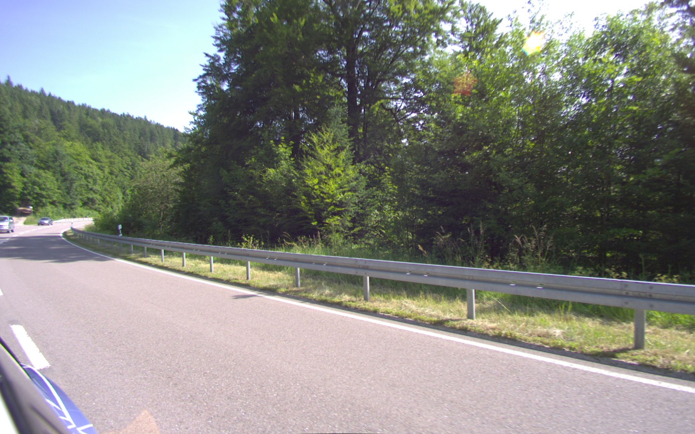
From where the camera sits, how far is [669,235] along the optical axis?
9.06 m

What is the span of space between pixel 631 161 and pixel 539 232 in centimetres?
258

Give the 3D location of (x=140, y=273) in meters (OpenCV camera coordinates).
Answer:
(-5.92, 1.66, 10.58)

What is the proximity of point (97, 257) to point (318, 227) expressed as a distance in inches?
387

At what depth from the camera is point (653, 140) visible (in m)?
8.62

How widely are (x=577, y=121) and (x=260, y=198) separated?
44.1 feet

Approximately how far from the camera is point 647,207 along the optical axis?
8.92m

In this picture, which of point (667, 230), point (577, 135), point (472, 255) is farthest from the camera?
point (472, 255)

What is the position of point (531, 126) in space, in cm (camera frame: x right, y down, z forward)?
(516, -237, 984)

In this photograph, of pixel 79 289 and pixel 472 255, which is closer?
pixel 79 289

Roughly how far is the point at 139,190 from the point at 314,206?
54.9 meters

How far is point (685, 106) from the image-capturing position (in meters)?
8.46

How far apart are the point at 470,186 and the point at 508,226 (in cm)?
156

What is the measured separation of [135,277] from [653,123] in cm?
1370

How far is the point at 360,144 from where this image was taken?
21.5 metres

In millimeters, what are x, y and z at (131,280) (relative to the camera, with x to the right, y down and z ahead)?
(-5474, 1637, 9409)

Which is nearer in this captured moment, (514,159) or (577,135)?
(514,159)

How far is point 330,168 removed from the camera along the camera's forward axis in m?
14.6

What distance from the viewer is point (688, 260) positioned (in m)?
8.20

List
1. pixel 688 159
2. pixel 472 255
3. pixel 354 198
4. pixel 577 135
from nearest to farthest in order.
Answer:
1. pixel 688 159
2. pixel 577 135
3. pixel 472 255
4. pixel 354 198

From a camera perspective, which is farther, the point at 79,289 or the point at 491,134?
the point at 491,134

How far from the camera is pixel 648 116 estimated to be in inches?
354

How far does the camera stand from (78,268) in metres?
11.9
